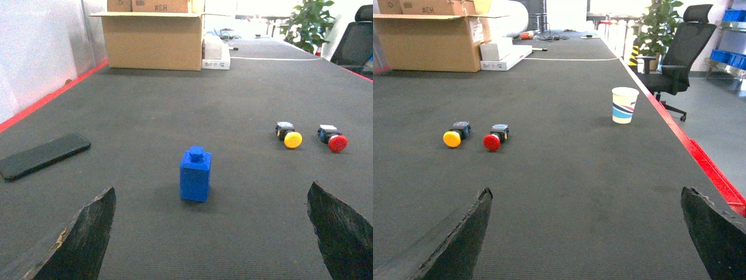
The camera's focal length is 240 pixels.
depth of the black phone at (43, 154)
(Unit: millimetres)
499

When you look at this photo, can you tell me which of the two, the spot at pixel (2, 118) or the spot at pixel (247, 158), is positioned farther away from the camera that took it?
spot at pixel (2, 118)

The spot at pixel (350, 102) is how far from the camera, in millimetres?
831

How far does the spot at pixel (76, 86) lie from the point of view of this shot, in millimetres?
932

